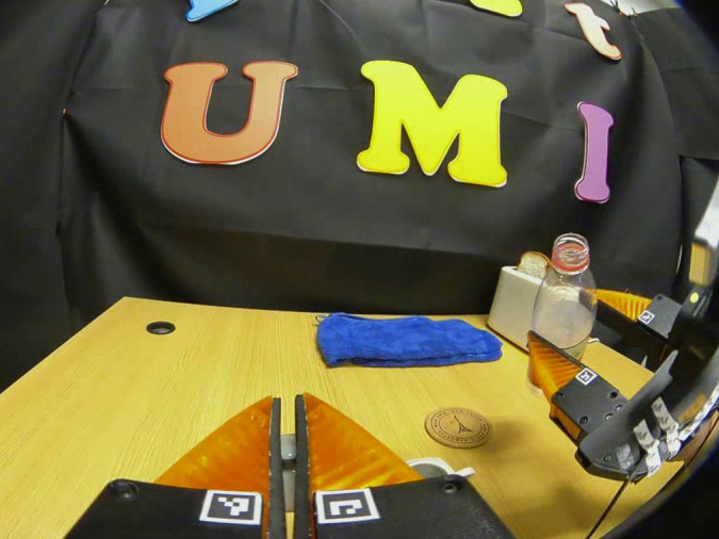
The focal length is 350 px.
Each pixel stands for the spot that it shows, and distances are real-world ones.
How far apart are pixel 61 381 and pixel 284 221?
506 mm

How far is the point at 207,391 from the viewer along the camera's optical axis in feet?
1.181

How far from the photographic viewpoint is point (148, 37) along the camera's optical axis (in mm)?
492

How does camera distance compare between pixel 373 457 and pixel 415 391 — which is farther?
pixel 415 391

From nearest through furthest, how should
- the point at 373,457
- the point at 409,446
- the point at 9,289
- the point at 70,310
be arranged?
the point at 373,457 < the point at 409,446 < the point at 9,289 < the point at 70,310

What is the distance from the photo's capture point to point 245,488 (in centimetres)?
6.9

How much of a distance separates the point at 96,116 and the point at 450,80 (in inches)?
31.49

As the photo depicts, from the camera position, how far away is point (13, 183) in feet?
1.220

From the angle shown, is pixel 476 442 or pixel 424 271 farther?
pixel 424 271

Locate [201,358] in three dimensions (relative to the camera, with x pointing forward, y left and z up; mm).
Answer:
(435, 223, -151)

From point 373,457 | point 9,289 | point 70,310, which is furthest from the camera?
point 70,310

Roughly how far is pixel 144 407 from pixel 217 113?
635 mm

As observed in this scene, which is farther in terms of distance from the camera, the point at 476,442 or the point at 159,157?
the point at 159,157

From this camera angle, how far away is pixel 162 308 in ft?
1.883

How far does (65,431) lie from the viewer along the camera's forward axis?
20.1 centimetres

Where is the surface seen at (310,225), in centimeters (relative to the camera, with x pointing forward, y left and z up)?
(64.8, 9.4, 9.8)

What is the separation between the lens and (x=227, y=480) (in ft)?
0.234

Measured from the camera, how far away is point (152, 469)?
0.211 m

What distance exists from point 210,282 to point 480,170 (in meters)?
0.638

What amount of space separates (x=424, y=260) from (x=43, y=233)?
2.717ft

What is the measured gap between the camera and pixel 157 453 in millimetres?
233

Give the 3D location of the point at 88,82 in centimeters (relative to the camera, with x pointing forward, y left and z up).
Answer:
(46.1, 58.5, 49.1)

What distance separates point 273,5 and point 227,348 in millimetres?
886
